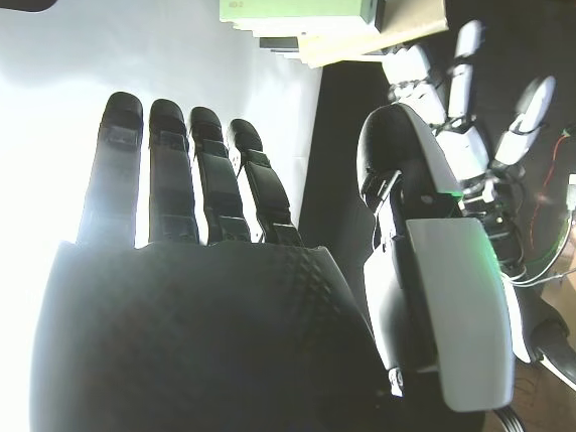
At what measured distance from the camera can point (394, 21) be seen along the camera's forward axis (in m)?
0.370

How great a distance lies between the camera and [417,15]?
14.13 inches

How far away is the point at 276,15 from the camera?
1.129 ft

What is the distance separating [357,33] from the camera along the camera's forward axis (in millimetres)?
379

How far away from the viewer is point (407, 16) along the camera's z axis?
36.3cm

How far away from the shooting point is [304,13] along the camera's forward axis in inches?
13.15

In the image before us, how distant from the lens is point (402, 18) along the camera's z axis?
1.201 ft

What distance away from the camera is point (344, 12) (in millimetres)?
320
